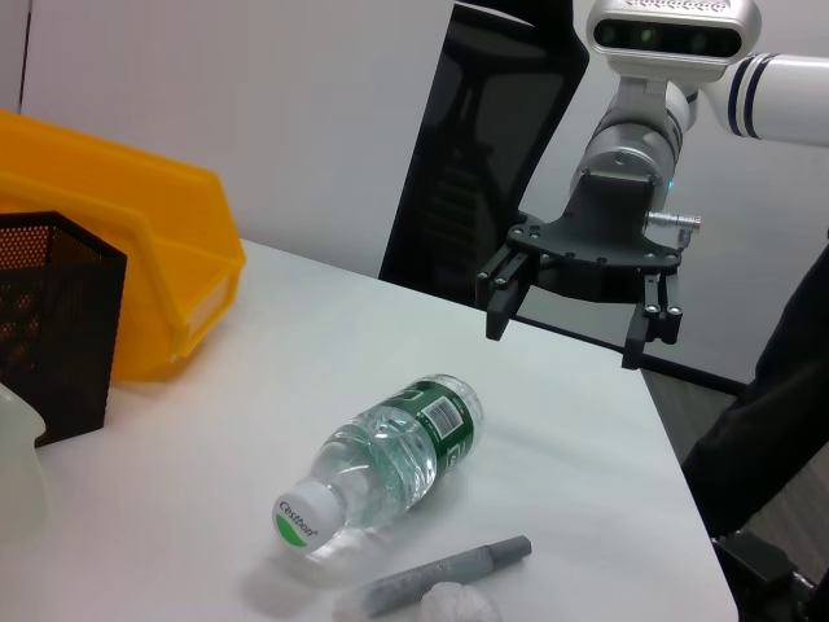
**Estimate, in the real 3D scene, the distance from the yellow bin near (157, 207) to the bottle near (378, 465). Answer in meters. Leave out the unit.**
0.283

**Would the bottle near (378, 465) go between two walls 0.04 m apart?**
No.

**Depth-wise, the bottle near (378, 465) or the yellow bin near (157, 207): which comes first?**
bottle

